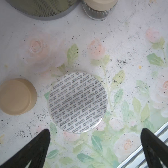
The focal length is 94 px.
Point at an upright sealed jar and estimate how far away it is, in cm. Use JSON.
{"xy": [77, 101], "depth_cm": 13.3}
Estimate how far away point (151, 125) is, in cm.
26.9
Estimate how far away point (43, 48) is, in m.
0.236
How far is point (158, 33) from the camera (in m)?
0.255
